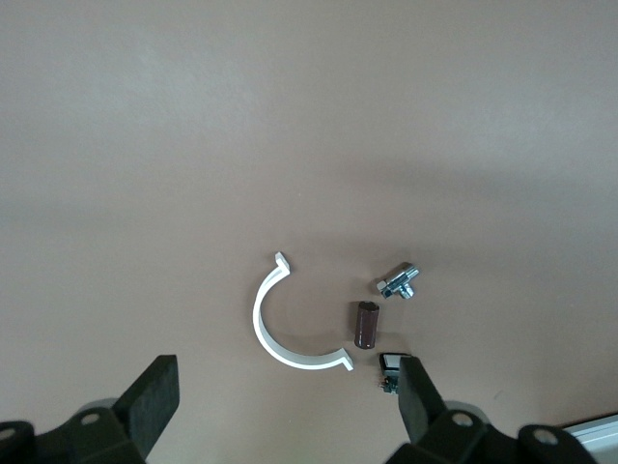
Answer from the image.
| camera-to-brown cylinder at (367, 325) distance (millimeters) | 518 |
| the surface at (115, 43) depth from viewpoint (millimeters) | 434 |
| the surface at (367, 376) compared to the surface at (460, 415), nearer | surface at (460, 415) |
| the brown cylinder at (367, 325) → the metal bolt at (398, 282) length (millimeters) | 73 |
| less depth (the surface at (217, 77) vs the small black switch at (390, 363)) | surface at (217, 77) |
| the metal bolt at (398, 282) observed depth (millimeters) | 506 |
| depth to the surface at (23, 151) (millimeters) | 465 |
